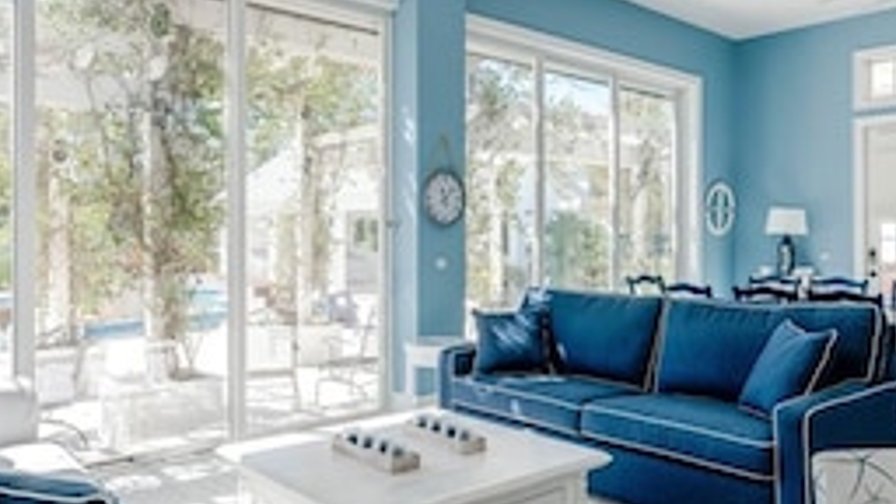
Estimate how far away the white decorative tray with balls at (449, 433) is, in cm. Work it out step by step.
Edge pixels: (412, 414), (485, 449)
True span ≈ 29.6 cm
Span in the image = √((485 - 412)² + (449 - 414)²) = 81 px
Focal length ≈ 820 px
Distance = focal length · true span / span in the image = 820 · 29.6 / 81 = 299.7 cm
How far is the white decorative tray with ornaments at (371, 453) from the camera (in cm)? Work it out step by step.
Edge pixels: (333, 434), (421, 466)
True span ≈ 32.0 cm
Span in the image = √((421 - 333)² + (466 - 434)²) = 94 px
Distance = focal length · true span / span in the image = 820 · 32.0 / 94 = 279.1 cm
